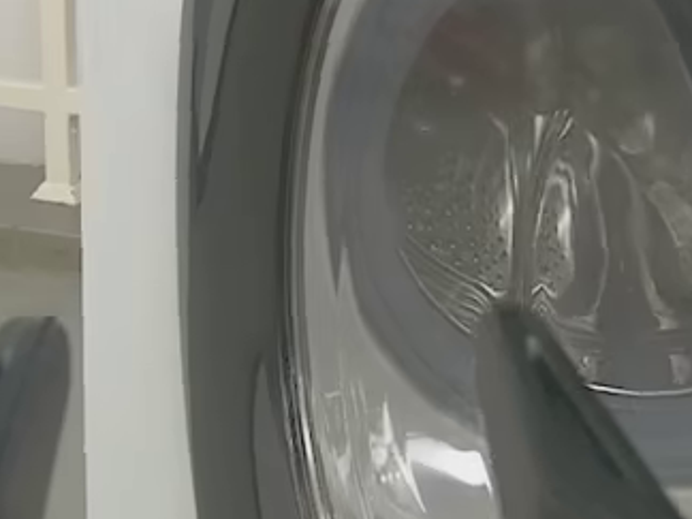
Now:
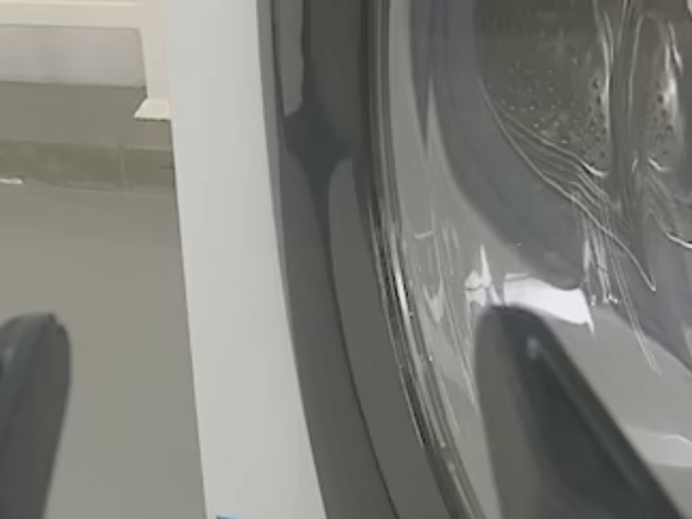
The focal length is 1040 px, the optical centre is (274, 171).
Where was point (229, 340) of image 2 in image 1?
[126, 457]
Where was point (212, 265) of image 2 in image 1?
[114, 383]
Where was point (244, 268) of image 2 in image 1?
[147, 387]
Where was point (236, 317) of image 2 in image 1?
[135, 434]
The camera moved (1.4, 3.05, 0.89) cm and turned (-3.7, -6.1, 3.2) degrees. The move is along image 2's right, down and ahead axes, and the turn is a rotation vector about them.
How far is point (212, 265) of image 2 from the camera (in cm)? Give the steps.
Match in image 1: (114, 383)
Lens distortion: small
Without the rotation = (114, 383) rotated by (3.7, 6.1, -3.2) degrees = (237, 317)
Shift in y = 317 - 265 = 52 px
Pixels from centre = 317 - 171 = 146 px
Depth = (focal length * move down - pixels from centre * move ahead) / shift = (1040 * 3.05 - 146 * 0.89) / 52 = (3172 - 129.94) / 52 = 3042.06 / 52 = 58.5 cm
